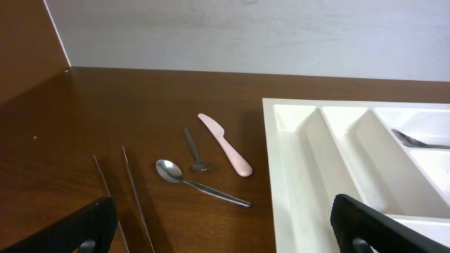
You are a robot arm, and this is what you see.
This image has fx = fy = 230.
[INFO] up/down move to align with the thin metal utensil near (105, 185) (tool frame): Down: 0.136 meters.
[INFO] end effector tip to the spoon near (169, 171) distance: 0.247 meters.
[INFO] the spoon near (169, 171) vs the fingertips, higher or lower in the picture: Higher.
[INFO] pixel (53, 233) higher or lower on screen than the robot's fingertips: Lower.
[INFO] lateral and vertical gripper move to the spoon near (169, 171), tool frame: Left: 0.080 meters / down: 0.130 meters.
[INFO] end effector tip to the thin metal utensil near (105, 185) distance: 0.273 meters.
